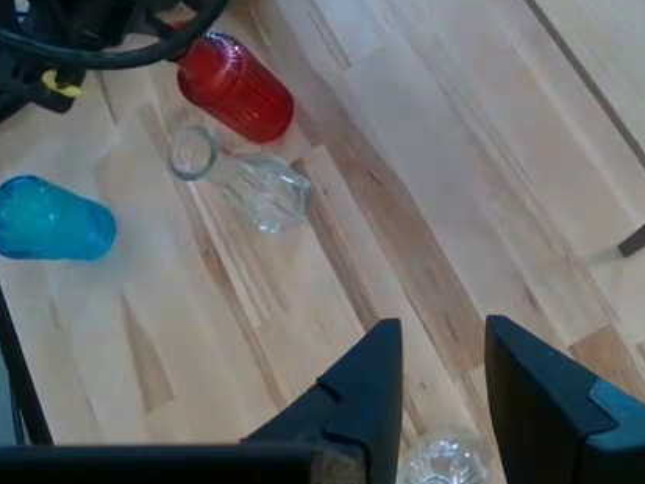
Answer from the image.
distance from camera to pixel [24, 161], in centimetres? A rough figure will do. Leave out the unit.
57
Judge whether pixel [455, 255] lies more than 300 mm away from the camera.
Yes
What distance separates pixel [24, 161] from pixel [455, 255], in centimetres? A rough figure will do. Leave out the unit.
46
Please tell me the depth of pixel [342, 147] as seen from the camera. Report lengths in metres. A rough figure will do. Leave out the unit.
0.45
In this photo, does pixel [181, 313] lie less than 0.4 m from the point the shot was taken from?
No
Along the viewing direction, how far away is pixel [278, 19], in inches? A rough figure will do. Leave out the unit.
19
